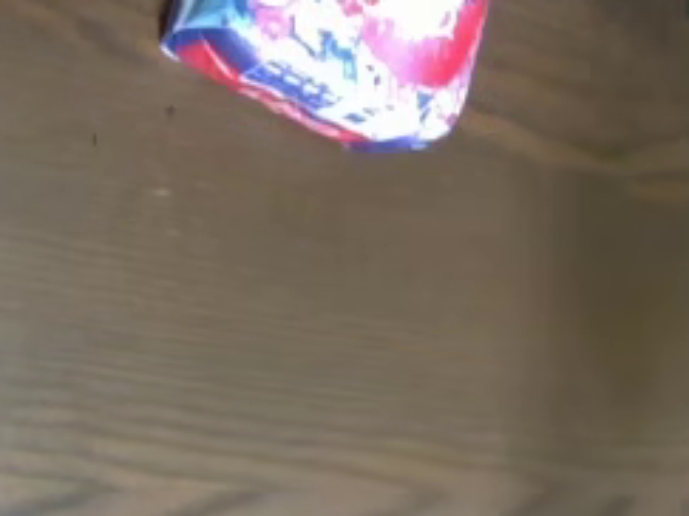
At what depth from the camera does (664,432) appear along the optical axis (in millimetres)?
616

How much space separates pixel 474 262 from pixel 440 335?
4.4 cm

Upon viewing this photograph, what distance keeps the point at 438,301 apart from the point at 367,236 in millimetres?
58

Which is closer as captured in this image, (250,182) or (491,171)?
(250,182)

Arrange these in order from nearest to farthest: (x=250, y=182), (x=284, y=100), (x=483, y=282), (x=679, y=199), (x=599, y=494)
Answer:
(x=284, y=100)
(x=250, y=182)
(x=483, y=282)
(x=599, y=494)
(x=679, y=199)

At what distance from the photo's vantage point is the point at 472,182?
506 millimetres

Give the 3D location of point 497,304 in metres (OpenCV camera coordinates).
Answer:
(0.079, 0.025, 0.521)

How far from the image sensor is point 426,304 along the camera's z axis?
48.9cm

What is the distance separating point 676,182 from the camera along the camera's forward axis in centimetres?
61.5

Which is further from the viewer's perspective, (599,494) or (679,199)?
(679,199)

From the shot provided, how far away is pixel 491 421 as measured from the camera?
0.521m

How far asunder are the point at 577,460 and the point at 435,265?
0.160 metres

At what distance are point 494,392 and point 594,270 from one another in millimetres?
101

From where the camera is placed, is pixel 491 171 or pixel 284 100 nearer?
pixel 284 100

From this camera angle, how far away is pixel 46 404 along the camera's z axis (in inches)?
14.15

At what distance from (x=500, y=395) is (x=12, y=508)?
0.276 meters

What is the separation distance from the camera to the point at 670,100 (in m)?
0.610

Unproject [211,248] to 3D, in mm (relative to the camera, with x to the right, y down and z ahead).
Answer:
(-59, -4, 407)

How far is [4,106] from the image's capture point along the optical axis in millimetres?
345

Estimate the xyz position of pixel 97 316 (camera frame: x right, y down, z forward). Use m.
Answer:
(-0.102, 0.024, 0.373)

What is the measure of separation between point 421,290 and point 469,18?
139 millimetres

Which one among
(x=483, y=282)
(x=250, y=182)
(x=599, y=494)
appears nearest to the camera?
(x=250, y=182)

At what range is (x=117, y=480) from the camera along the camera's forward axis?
1.248 feet
